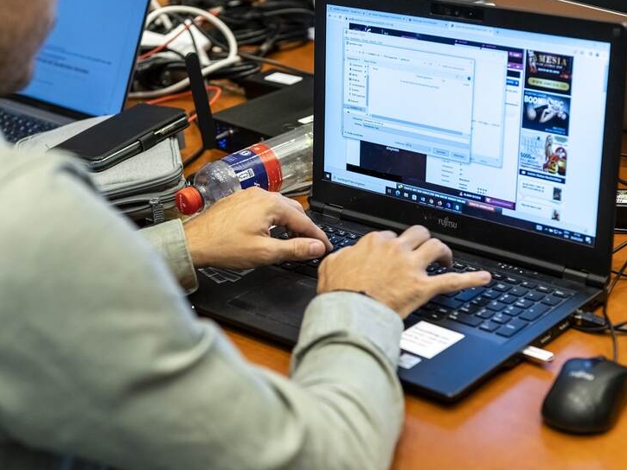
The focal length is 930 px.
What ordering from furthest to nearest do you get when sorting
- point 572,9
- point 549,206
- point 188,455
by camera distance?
point 572,9 → point 549,206 → point 188,455

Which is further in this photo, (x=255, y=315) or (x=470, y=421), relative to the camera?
(x=255, y=315)

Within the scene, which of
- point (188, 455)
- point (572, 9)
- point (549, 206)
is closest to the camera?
point (188, 455)

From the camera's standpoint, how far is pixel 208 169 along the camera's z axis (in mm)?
1496

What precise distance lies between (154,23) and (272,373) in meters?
1.56

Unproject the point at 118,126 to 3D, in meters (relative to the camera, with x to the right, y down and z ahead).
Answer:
(-0.31, -0.17, 1.51)

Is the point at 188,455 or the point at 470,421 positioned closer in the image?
the point at 188,455

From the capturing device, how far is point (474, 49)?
1.13 metres

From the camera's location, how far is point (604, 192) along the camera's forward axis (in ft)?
3.54

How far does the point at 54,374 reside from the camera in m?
0.66

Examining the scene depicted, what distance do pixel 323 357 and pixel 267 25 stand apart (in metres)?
1.45

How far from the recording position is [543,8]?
1451 mm

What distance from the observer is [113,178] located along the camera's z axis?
1.37m

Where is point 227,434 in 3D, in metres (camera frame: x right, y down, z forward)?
(-0.07, 0.15, 0.70)

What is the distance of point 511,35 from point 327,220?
393mm

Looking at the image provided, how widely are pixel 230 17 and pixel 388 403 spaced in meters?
1.53

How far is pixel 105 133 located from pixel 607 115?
0.80 meters

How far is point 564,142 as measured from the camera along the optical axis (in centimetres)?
109

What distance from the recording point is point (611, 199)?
1.08m

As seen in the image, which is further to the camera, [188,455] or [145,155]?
[145,155]

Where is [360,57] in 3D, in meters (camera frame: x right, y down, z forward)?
(0.06, -0.23, 1.23)

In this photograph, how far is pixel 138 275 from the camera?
0.66 metres

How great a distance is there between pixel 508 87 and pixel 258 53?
1.07 m
